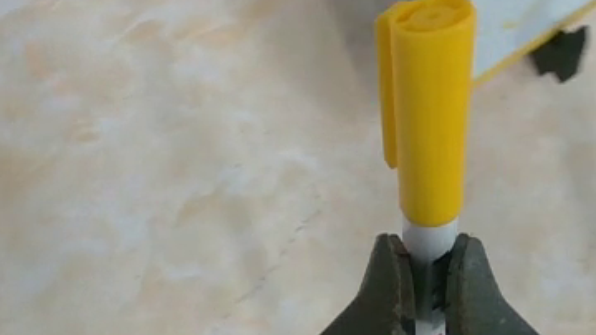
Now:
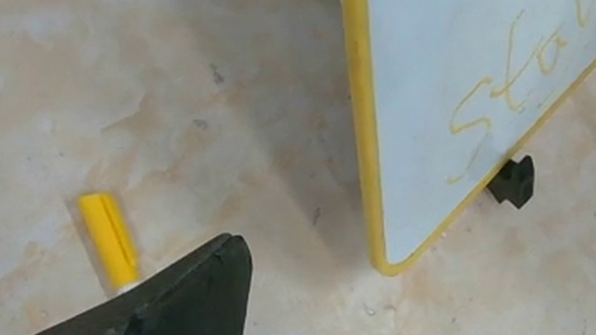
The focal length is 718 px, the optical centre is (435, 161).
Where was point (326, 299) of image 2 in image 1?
[346, 127]
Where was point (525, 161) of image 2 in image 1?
[582, 33]
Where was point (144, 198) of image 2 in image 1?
out of view
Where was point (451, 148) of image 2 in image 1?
out of view
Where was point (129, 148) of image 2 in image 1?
out of view
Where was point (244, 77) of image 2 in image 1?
out of view
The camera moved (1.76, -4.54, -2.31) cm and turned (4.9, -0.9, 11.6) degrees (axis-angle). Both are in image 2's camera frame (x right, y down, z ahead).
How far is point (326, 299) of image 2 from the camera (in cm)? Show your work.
Same point in image 1: (346, 127)
Lens distortion: small
Corrected for the turn = (346, 127) rotated by (-4.9, 0.9, -11.6) degrees = (358, 205)
Disparity in y = 205 − 299 = -94 px
Pixels from centre = 205 − 161 = 44 px
Depth = (focal length × move down − pixels from centre × move ahead) ÷ disparity = (718 × (-4.54) − 44 × (-2.31)) ÷ (-94) = (-3259.72 − (-101.64)) ÷ (-94) = -3158.08 ÷ (-94) = 33.6 cm
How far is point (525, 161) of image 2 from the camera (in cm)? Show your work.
Same point in image 1: (582, 33)
Lens distortion: small
Corrected for the turn = (582, 33) rotated by (-4.9, 0.9, -11.6) degrees = (569, 67)
Disparity in y = 67 − 161 = -94 px
Pixels from centre = 67 − 161 = -94 px
Depth = (focal length × move down − pixels from centre × move ahead) ÷ disparity = (718 × (-4.54) − (-94) × (-2.31)) ÷ (-94) = (-3259.72 − 217.14) ÷ (-94) = -3476.86 ÷ (-94) = 37.0 cm
